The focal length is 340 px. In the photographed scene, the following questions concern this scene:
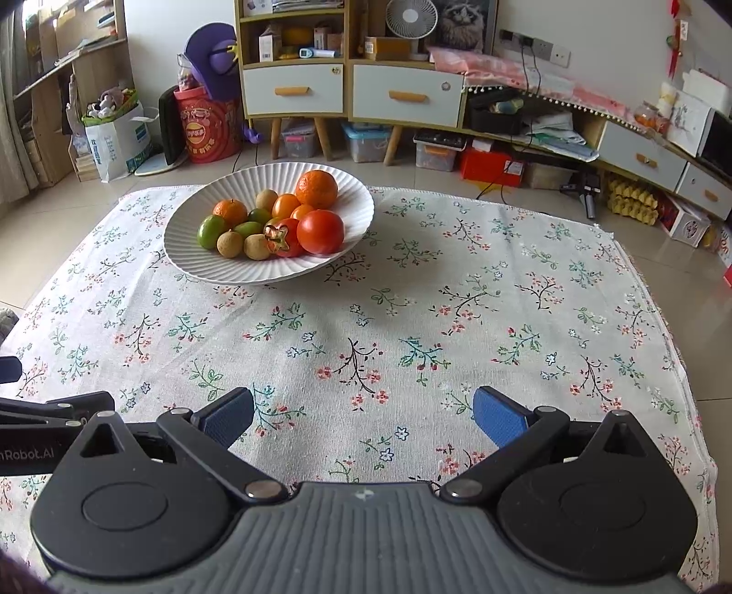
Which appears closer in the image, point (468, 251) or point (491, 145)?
point (468, 251)

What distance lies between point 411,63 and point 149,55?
4.082ft

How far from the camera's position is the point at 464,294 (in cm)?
30.0

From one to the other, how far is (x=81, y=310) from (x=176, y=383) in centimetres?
17.5

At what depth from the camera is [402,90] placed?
3.040ft

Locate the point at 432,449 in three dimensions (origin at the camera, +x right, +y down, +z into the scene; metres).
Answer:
(0.045, 0.090, 0.204)

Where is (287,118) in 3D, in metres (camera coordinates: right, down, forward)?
(-0.280, -0.717, 1.103)

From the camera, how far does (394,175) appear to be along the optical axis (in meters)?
1.124

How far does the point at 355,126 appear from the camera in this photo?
1.115 meters

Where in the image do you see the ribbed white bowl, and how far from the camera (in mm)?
(183,256), 271 mm

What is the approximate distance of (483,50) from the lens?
94.9 centimetres

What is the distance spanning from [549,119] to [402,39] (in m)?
0.573

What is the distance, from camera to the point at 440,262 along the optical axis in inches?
12.95

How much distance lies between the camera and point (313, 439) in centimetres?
20.8

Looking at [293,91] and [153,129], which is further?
[153,129]

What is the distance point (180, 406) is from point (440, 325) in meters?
0.213

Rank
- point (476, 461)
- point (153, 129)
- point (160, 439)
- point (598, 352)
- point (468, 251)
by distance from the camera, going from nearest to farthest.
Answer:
point (160, 439), point (476, 461), point (598, 352), point (468, 251), point (153, 129)

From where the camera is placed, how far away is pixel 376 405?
0.741 ft
